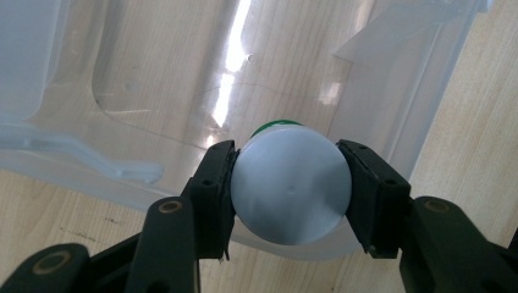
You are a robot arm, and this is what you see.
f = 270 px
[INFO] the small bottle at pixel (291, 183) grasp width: 0.037 m
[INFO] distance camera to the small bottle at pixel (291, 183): 0.080 m
